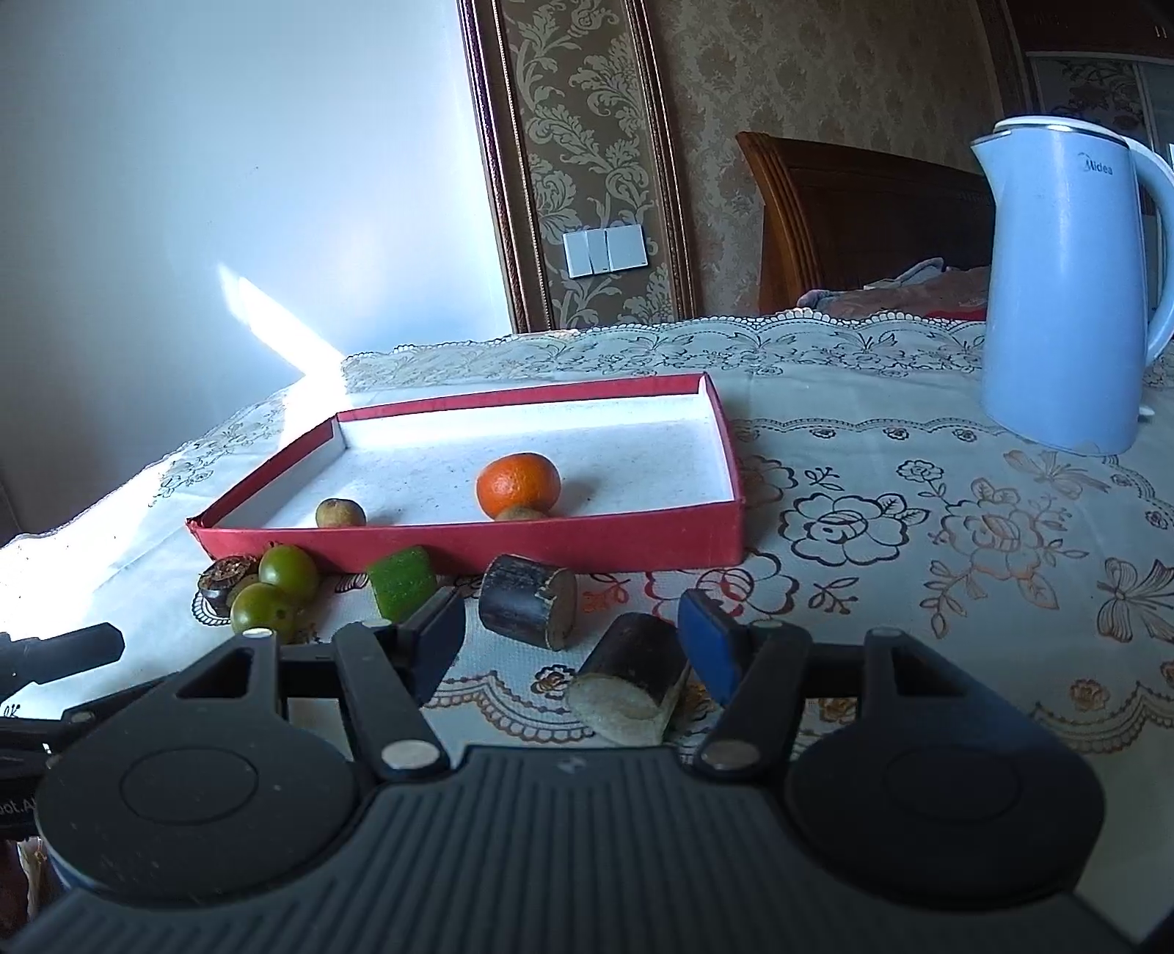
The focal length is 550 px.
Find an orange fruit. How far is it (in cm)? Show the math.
Position in the image: (519, 478)
Edge pixels: (475, 488), (560, 480)
Size in pixels = sqrt((560 - 475)**2 + (488 - 480)**2) = 85 px
Physical size ~ 4.4 cm
Distance from the camera = focal length * physical size / size in pixels = 550 * 4.4 / 85 = 28.5 cm
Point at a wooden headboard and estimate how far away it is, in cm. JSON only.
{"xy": [850, 216], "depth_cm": 118.2}
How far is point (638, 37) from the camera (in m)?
0.886
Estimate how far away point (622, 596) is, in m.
0.232
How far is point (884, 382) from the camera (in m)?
0.407
